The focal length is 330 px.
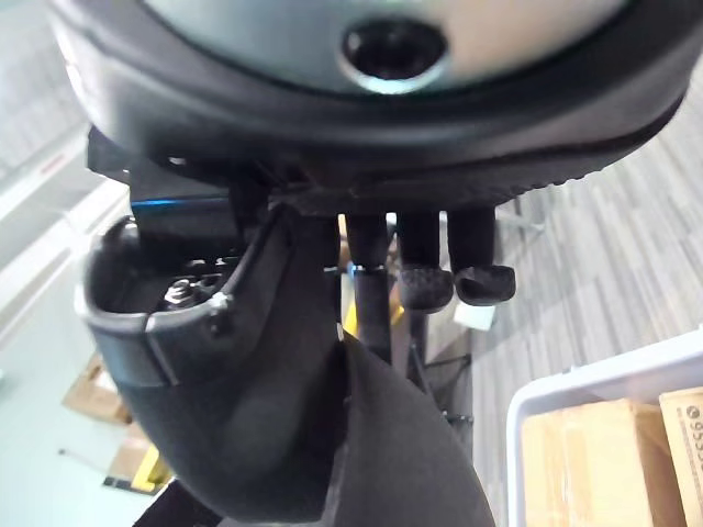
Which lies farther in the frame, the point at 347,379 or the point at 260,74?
the point at 347,379

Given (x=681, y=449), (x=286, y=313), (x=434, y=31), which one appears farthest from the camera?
(x=681, y=449)

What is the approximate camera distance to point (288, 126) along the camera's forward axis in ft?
0.160

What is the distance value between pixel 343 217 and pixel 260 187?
6.8 centimetres

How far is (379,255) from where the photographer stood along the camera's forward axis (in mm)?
134

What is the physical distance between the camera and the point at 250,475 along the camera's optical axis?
0.061 meters

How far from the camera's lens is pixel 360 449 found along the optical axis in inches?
2.81

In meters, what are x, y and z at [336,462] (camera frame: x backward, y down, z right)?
(-0.068, 0.039, -0.004)

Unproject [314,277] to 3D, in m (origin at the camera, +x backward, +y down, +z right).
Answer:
(-0.074, 0.002, -0.010)

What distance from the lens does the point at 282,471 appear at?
2.54 inches

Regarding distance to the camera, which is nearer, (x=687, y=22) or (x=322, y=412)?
(x=687, y=22)

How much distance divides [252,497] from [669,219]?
1080 millimetres

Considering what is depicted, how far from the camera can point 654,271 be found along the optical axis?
801 millimetres

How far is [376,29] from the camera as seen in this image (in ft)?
0.134

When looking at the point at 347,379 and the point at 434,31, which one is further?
the point at 347,379

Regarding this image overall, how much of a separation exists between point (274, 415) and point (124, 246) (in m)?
0.041

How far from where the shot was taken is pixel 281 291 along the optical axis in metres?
0.064

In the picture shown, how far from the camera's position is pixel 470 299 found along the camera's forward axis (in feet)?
0.431

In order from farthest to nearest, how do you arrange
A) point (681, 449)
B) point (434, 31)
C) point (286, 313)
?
point (681, 449), point (286, 313), point (434, 31)

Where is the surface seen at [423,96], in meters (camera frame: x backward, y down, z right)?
(-0.048, -0.025, 0.009)

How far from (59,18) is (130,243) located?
34 mm

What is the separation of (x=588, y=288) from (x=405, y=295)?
1046 millimetres

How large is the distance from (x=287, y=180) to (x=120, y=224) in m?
0.032
